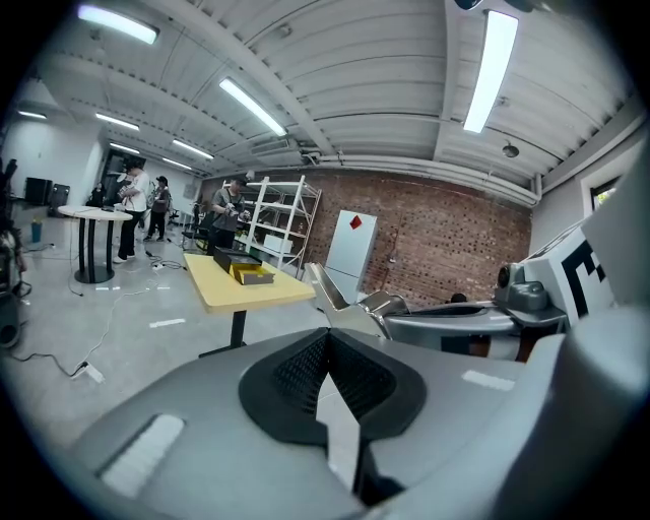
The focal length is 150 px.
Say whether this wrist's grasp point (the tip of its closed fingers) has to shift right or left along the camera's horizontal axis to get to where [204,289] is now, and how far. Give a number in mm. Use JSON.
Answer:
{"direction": "left", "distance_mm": 1063}

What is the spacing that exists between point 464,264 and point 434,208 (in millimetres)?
2246

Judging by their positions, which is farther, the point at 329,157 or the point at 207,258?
the point at 329,157

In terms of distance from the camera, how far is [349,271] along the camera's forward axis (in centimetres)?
463.0

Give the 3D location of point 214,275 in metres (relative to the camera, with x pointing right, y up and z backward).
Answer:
(-1.226, -0.196, -1.400)

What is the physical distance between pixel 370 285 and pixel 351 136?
5837 millimetres

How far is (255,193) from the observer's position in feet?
27.507

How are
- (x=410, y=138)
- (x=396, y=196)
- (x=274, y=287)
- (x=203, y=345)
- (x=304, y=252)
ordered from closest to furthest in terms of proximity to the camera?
1. (x=274, y=287)
2. (x=203, y=345)
3. (x=410, y=138)
4. (x=396, y=196)
5. (x=304, y=252)

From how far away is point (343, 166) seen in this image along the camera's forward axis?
5.765 m

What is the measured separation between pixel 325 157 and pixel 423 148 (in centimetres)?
378.2

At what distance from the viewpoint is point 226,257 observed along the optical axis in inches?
63.56

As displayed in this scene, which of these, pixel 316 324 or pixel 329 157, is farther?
pixel 329 157

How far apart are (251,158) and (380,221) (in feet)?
30.915

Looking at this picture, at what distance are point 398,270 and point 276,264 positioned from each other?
551.0cm

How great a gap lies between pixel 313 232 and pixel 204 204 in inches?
490.11

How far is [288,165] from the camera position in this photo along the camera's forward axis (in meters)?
7.357

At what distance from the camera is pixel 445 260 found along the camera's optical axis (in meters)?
4.566

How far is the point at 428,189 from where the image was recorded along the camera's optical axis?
4.864 meters

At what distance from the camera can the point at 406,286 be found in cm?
507.4

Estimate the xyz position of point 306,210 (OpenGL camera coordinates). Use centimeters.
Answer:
(-111.4, 218.5, -693.2)

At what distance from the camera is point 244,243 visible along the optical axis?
22.613 feet

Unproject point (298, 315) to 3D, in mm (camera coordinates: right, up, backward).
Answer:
(-965, -1755, -4402)

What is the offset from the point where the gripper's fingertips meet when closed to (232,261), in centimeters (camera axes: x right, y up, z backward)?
(-117.0, 0.4, -152.6)

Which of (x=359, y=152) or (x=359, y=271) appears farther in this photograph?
(x=359, y=152)

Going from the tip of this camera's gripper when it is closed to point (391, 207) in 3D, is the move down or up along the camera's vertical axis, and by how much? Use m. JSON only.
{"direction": "up", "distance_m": 1.946}

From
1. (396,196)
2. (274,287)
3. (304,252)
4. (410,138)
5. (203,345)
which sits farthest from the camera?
(304,252)

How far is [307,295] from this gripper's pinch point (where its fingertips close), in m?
1.787
